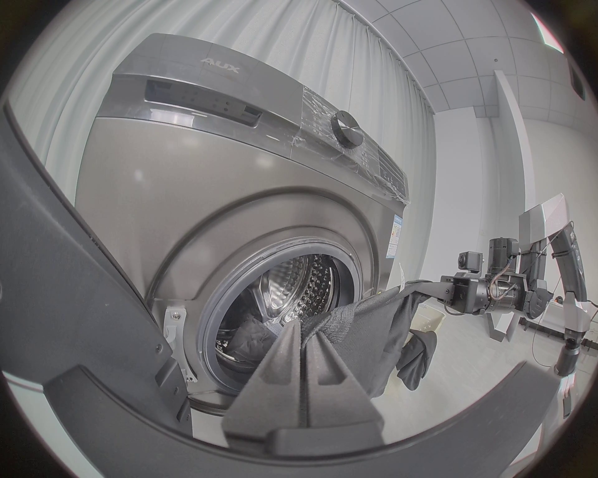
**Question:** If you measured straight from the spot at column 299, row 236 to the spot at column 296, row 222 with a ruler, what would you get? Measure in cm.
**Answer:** 2.0 centimeters

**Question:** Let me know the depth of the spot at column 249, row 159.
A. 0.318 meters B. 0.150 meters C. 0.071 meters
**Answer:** B

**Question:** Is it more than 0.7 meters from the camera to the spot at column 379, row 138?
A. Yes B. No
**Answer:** A

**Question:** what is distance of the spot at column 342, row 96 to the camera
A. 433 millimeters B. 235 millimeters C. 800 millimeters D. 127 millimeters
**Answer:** C

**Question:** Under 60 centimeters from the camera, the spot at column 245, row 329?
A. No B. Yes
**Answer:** B

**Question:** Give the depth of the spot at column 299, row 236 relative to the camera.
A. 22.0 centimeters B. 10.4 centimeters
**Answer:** A

